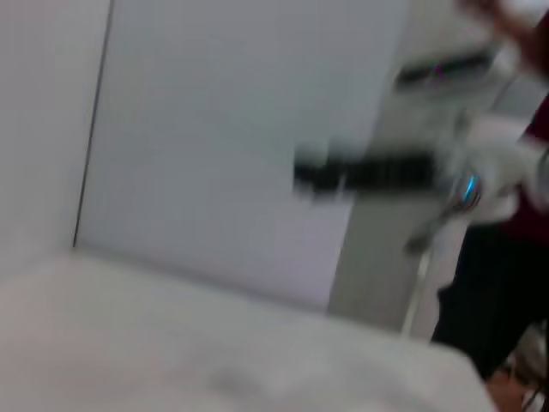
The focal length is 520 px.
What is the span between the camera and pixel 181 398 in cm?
51.1

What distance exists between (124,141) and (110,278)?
20.5 cm

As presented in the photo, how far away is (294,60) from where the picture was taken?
2.287 feet

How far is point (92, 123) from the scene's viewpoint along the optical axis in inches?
28.49

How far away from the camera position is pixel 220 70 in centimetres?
70.4

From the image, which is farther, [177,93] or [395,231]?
[395,231]

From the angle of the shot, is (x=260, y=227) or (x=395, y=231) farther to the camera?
(x=395, y=231)

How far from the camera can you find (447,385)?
0.64 metres

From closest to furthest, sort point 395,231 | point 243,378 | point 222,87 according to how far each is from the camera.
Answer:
1. point 243,378
2. point 222,87
3. point 395,231

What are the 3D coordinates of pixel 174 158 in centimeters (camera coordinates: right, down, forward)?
(-13.1, -6.9, 72.6)

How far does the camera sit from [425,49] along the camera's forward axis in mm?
1598

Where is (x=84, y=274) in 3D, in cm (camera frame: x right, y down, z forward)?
(-26.9, 9.6, 76.7)

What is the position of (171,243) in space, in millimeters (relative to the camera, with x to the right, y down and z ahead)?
(-140, 50, 747)

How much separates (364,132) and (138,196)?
32.6 cm

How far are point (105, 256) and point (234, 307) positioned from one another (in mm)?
201

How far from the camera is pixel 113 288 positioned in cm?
74.0

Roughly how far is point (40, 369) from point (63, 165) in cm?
27.0

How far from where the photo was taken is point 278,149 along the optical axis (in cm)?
71.7

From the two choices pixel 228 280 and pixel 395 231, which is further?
pixel 395 231

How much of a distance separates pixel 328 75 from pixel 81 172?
0.36 metres

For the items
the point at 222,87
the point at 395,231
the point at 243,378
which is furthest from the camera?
the point at 395,231

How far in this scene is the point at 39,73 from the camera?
58.7cm

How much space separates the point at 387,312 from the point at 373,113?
1.03m
